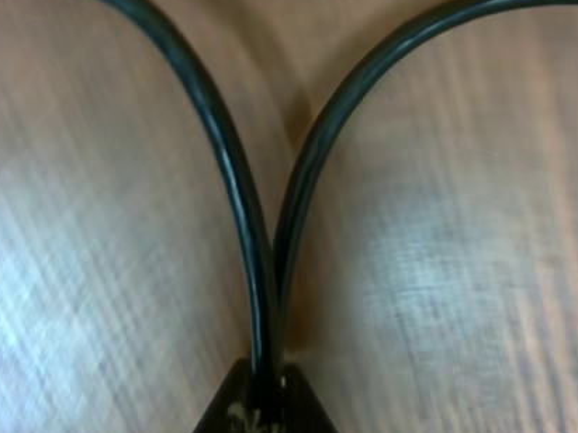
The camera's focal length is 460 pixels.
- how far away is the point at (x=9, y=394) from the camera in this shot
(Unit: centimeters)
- 9.8 cm
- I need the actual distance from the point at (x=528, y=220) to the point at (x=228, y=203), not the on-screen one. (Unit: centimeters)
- 6.3 cm
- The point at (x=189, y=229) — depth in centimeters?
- 9.3 cm
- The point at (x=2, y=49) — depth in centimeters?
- 8.3 cm
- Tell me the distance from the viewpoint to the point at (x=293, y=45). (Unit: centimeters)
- 8.7 cm
